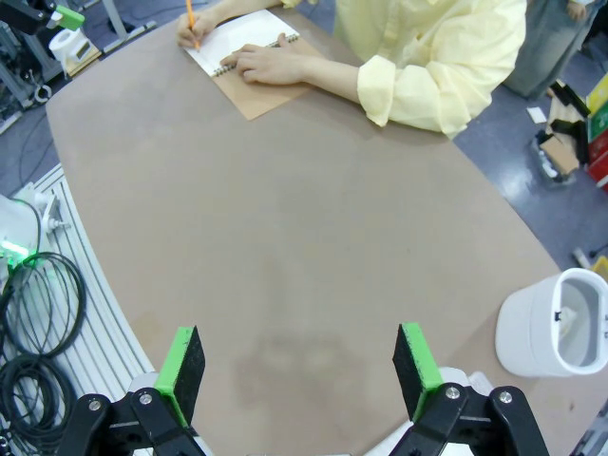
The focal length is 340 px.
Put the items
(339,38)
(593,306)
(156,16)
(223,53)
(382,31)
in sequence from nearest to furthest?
(593,306), (223,53), (382,31), (339,38), (156,16)

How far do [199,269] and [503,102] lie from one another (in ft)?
6.844

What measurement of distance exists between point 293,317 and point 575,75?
120.58 inches

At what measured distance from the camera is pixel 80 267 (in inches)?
23.83

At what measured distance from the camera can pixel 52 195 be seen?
0.634 m

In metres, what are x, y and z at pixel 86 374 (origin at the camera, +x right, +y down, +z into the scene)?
(-0.419, 0.265, 0.533)

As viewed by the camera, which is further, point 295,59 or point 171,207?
point 295,59

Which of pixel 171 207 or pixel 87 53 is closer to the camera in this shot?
pixel 171 207

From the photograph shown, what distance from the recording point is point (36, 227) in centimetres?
60.5

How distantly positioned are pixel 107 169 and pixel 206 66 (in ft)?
0.894

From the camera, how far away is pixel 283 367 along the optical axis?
0.427 metres

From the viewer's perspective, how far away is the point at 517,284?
1.540ft

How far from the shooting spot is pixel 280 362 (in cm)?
42.9

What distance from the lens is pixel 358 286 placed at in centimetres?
46.5

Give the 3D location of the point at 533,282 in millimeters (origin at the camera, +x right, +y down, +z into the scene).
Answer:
(368, 74, 470)

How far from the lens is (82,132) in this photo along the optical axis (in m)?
0.553

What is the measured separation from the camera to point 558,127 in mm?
1698

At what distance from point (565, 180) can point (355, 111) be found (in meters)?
1.657

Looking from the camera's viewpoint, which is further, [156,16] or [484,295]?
[156,16]

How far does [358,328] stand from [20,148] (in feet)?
7.468

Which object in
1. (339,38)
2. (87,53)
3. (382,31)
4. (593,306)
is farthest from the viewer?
(87,53)

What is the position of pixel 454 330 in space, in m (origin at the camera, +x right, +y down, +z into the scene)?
(0.211, 0.132, 0.445)

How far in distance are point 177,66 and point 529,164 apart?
71.44 inches
